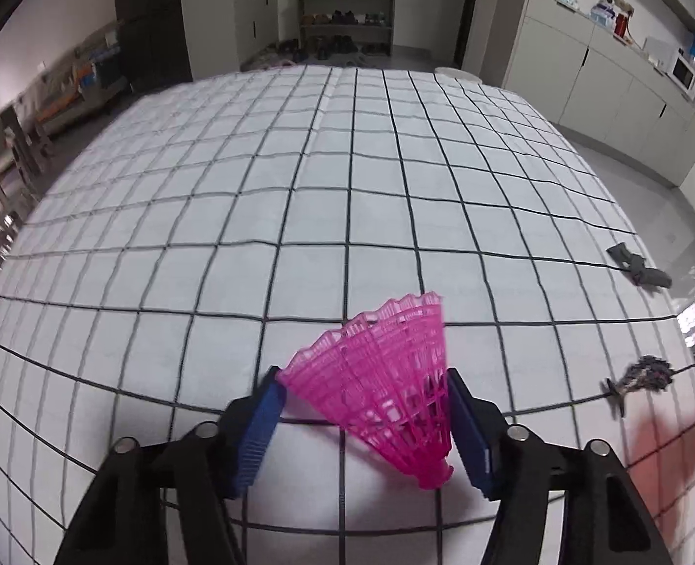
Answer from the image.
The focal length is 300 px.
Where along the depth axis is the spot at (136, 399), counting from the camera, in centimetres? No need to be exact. 11 centimetres.
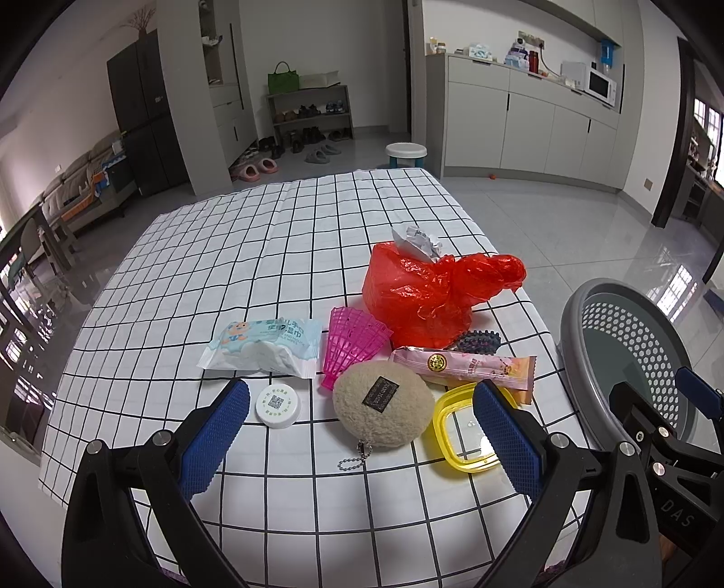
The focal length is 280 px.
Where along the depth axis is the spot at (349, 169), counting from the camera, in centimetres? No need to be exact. 181 centimetres.
